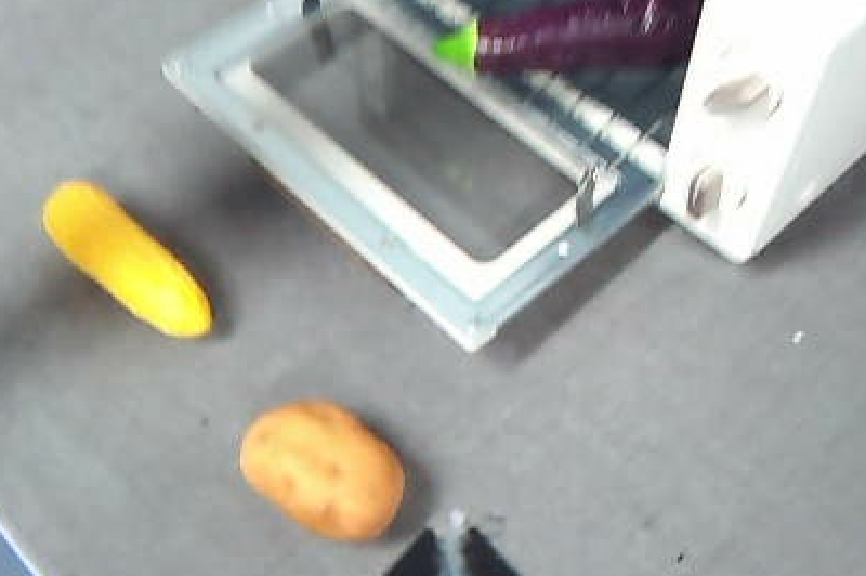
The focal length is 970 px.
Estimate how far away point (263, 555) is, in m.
0.531
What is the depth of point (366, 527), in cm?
49.9
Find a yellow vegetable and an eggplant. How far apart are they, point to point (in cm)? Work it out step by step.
Yellow vegetable: at (94, 230), depth ≈ 58.5 cm
Eggplant: at (626, 29), depth ≈ 53.3 cm
Gap across the image ≈ 32.6 cm
Depth gap = 58.5 − 53.3 = 5.2 cm
Total distance = √(gap across the image² + depth gap²) = √(32.6² + 5.2²) = 33.0 cm
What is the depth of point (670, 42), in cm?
53.5
